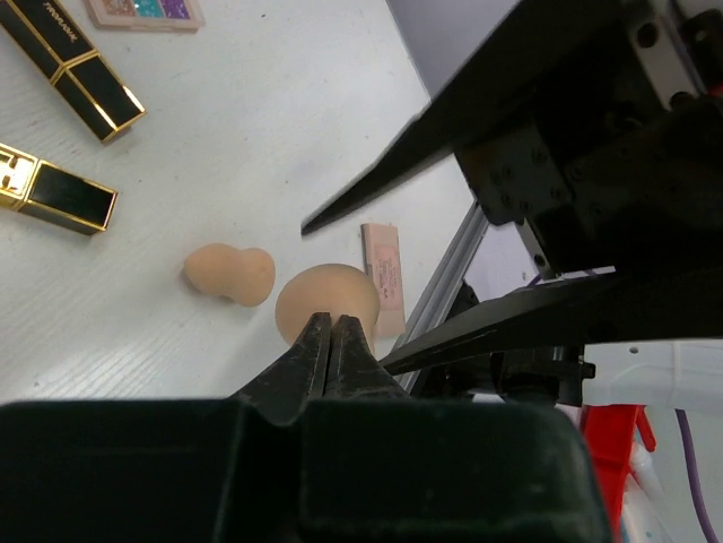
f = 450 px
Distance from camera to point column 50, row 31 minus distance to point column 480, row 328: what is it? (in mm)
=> 63mm
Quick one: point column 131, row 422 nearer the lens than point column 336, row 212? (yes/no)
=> yes
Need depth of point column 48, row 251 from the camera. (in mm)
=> 225mm
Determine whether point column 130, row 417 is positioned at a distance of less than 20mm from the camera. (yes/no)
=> no
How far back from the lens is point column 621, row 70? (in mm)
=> 116mm
